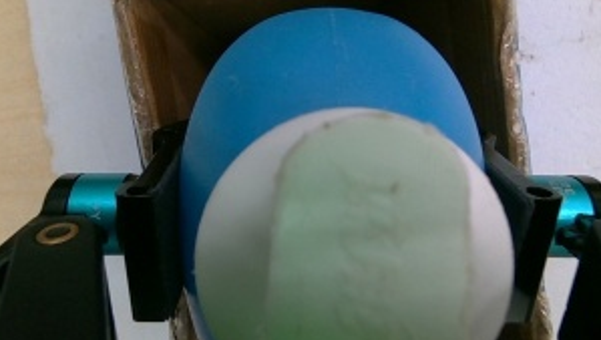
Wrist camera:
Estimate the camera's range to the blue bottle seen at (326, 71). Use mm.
Maybe 80 mm.
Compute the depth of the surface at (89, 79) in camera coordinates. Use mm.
About 288 mm.
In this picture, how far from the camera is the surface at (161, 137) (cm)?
About 9.5 cm from the camera.
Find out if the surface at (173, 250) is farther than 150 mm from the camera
no
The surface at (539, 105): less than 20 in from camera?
yes
